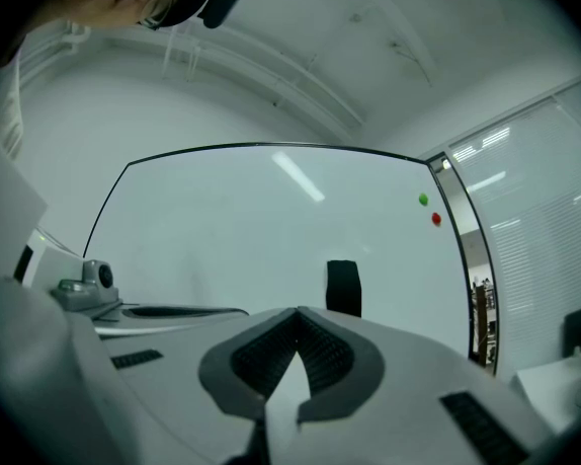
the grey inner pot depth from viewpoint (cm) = Not found
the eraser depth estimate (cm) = 22
